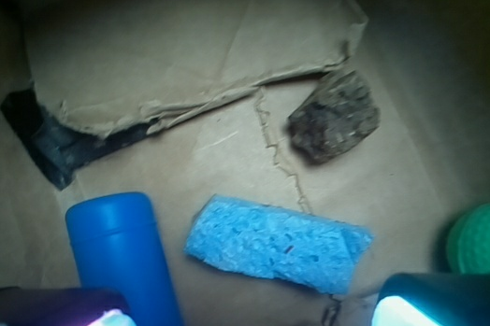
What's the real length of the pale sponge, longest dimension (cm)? My estimate is 6.6 cm.
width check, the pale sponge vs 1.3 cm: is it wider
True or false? True.
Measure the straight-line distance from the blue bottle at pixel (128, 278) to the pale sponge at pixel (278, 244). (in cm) It comes to 5.7 cm.
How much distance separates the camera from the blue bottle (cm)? Maybe 11.1 cm.
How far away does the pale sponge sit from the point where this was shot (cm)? It's about 11.9 cm away.
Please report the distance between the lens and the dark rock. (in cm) Approximately 12.2 cm.
